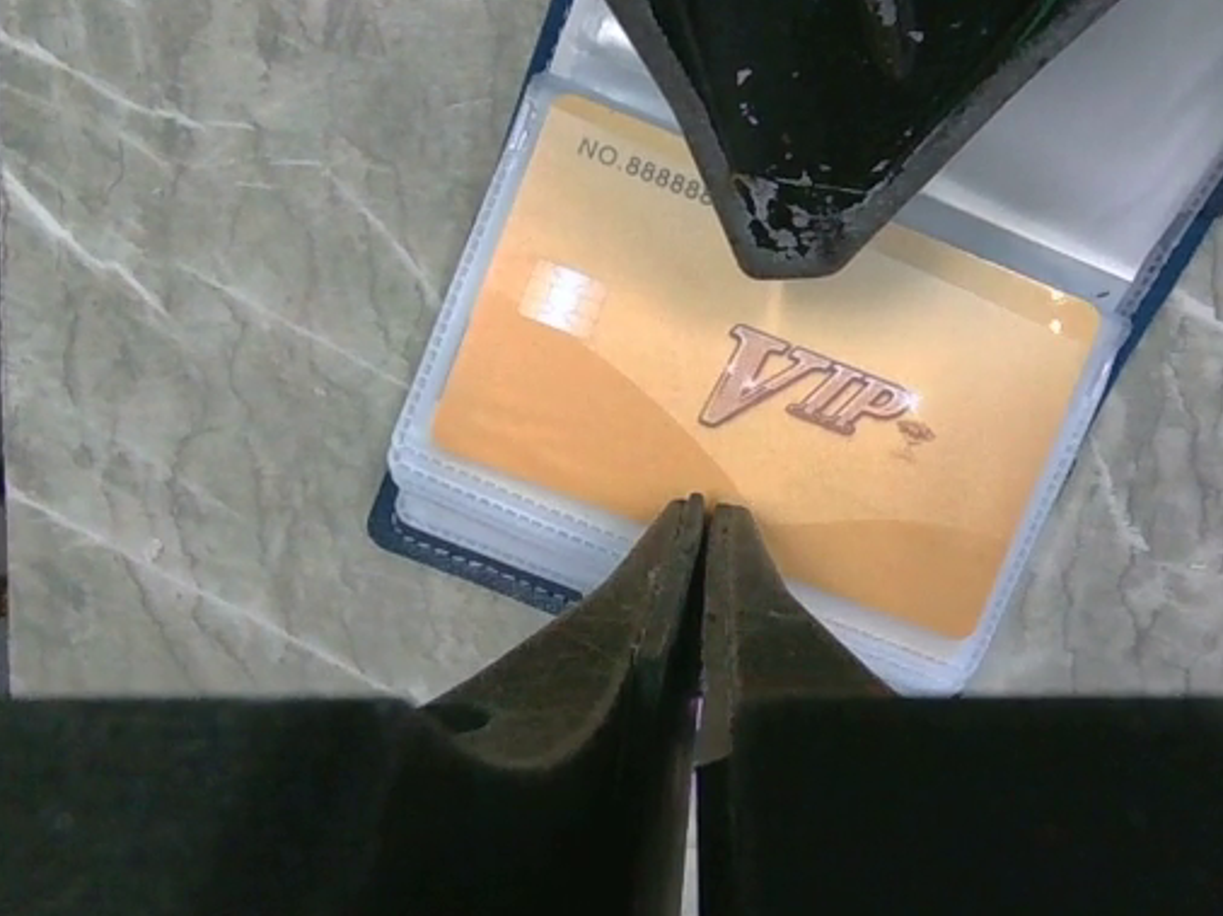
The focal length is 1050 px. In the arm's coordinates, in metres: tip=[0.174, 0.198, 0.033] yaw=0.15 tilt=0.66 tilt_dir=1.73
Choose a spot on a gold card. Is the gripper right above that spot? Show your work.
Gold card: pixel (668, 368)
Where the gripper would land: (711, 475)
Error right in the picture ≈ -0.006 m
Error up in the picture ≈ 0.022 m
Picture right, in the arm's axes = (cos(yaw), sin(yaw)) = (cos(0.15), sin(0.15)) = (0.989, 0.149)
Picture up, in the arm's axes = (-sin(yaw), cos(yaw)) = (-0.149, 0.989)
Move = error right · picture right + error up · picture up = -0.006 · (0.989, 0.149) + 0.022 · (-0.149, 0.989) = (-0.009, 0.021) m
New position = tip + move = (0.174, 0.198) + (-0.009, 0.021) = (0.165, 0.219) m
Distance to move = √((-0.009)² + 0.021²) = 0.023 m
Lined up (within 0.02 m)? 0.023 ≥ 0.02, so no
